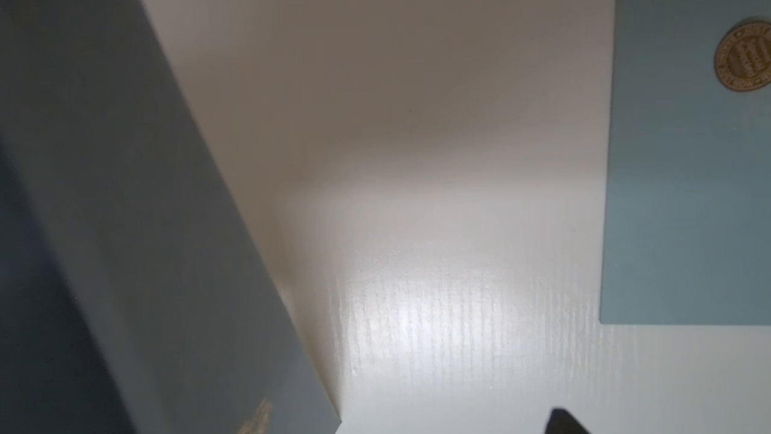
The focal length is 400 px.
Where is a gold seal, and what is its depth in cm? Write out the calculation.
Pixel: (753, 50)
Edge pixels: (741, 24), (762, 87)
Size in the image = √((762 − 741)² + (87 − 24)²) = 66 px
Actual size ≈ 2.7 cm
Distance = focal length × actual size ÷ size in the image = 400 × 2.7 ÷ 66 = 16.4 cm
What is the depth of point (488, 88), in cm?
18.4
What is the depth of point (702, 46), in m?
0.175
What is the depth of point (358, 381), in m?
0.210
